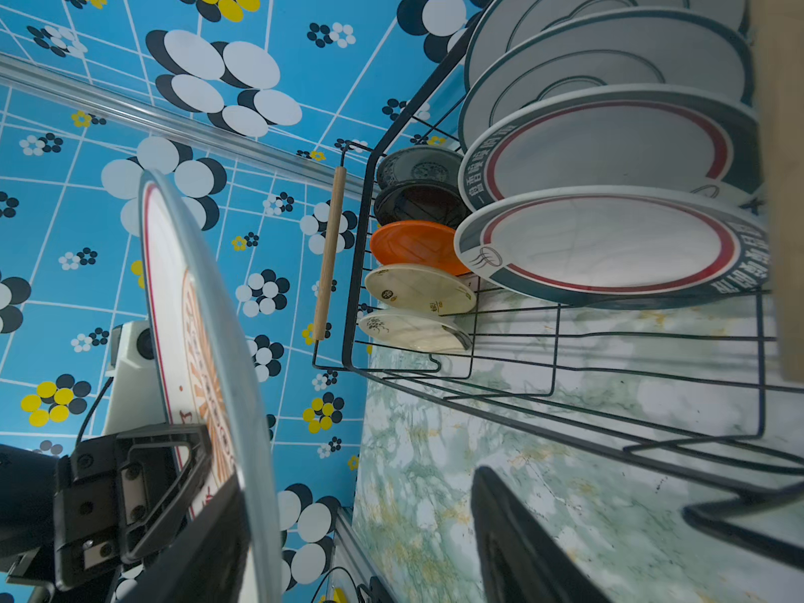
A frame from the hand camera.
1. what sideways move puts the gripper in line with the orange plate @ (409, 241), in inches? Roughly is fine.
3in to the right.
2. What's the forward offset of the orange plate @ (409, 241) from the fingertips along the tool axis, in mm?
377mm.
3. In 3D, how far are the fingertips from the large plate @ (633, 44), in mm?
263mm.
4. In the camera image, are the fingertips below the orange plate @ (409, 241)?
Yes.
